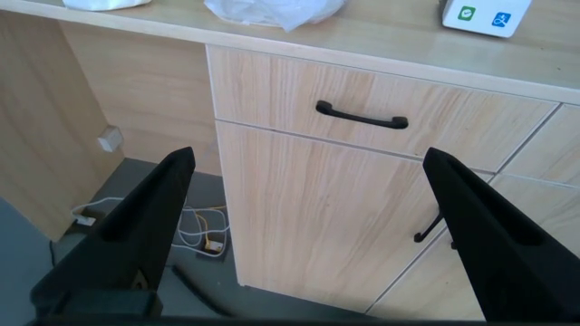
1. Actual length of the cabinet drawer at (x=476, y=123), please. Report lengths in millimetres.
approximately 414 mm
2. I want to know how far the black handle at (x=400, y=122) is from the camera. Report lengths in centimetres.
approximately 39 cm
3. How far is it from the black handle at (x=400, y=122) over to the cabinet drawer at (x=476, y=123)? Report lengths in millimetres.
approximately 94 mm
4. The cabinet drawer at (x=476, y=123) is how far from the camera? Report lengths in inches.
approximately 15 in
